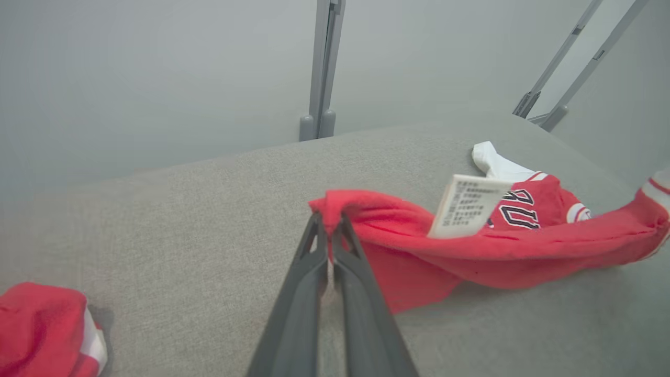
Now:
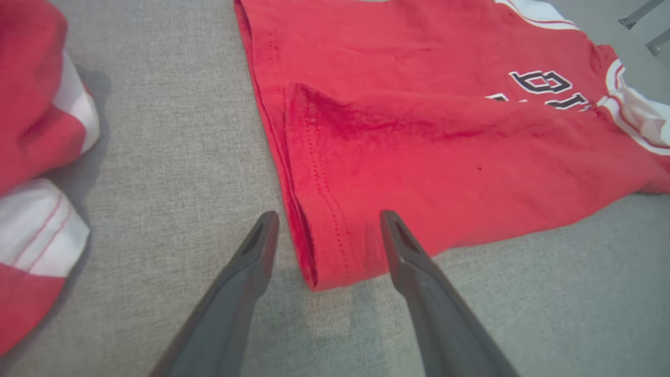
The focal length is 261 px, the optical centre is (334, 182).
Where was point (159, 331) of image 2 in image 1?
out of view
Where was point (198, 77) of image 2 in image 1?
[171, 294]
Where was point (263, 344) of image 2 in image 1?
out of view
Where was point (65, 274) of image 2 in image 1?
out of view
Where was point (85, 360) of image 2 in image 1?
out of view
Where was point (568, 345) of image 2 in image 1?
out of view
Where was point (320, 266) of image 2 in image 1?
out of view
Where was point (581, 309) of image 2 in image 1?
out of view
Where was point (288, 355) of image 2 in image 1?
out of view
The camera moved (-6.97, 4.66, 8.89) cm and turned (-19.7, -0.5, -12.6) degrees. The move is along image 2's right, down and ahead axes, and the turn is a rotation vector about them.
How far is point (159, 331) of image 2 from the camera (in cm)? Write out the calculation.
In image 1: out of view, so can't triangulate
Depth ≈ 10.7 cm
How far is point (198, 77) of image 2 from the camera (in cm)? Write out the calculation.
In image 1: (171, 294)
Lens distortion: small
Corrected for the turn = (171, 294) rotated by (19.7, 0.5, 12.6) degrees = (174, 164)
Parallax in y = 164 - 77 = 87 px
Pixels from centre = 164 - 182 = -18 px
Depth = (focal length × move down - pixels from centre × move ahead) / parallax = (261 × 4.66 - (-18) × 8.89) / 87 = (1216.26 - (-160.02)) / 87 = 1376.28 / 87 = 15.8 cm
